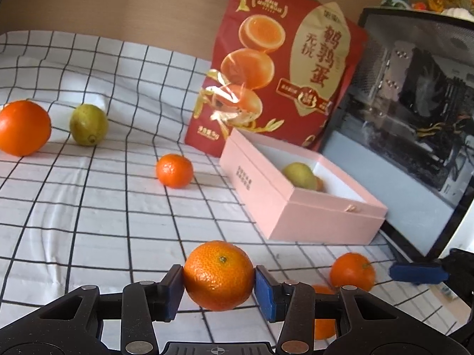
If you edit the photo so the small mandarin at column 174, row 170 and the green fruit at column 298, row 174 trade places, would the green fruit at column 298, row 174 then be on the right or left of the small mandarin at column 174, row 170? left
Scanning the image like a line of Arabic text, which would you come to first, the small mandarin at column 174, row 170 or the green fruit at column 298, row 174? the green fruit
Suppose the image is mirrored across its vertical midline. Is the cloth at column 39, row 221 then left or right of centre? right
